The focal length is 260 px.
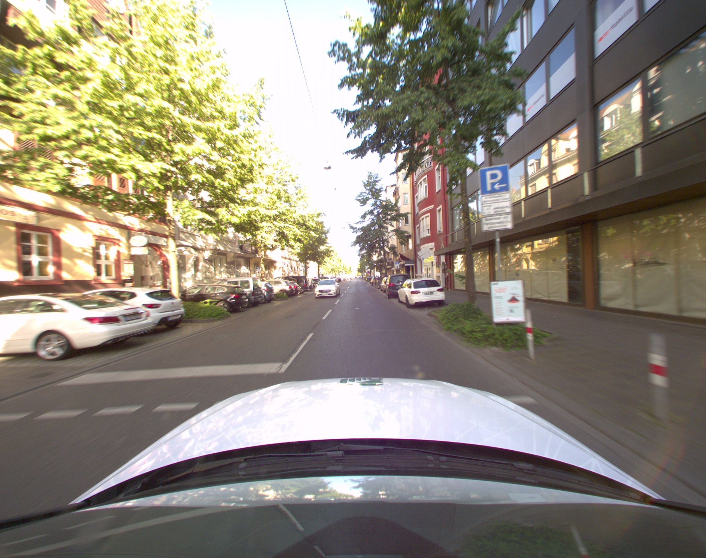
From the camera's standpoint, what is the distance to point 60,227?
11.2 m

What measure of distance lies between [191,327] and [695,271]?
13.9 m

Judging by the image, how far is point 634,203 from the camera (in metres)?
6.29

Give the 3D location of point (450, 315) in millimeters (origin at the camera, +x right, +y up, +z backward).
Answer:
(2806, -1124, -8010)

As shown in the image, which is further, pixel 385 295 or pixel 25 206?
pixel 385 295

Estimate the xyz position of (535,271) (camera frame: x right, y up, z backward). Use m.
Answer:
(7.38, 0.24, -10.95)

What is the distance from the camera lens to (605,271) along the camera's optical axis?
26.0ft

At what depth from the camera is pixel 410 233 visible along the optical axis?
112 feet

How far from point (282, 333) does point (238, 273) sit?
86.5ft

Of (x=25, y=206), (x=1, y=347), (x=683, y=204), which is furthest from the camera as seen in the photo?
(x=25, y=206)

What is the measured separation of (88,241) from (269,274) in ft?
83.2

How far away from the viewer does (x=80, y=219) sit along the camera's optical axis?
39.1 ft

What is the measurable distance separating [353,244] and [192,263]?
16.3 metres

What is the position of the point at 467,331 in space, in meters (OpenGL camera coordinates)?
(2.63, -1.29, -6.35)

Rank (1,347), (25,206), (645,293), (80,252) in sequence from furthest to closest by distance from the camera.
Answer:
(80,252) → (25,206) → (645,293) → (1,347)

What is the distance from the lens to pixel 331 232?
4158 centimetres

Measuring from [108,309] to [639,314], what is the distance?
13.2 meters

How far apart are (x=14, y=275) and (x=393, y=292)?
1757 cm

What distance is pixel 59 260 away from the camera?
437 inches

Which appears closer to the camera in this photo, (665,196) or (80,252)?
(665,196)

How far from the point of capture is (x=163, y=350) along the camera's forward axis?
6373mm

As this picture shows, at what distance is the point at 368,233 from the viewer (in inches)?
1183

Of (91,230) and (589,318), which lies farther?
(91,230)
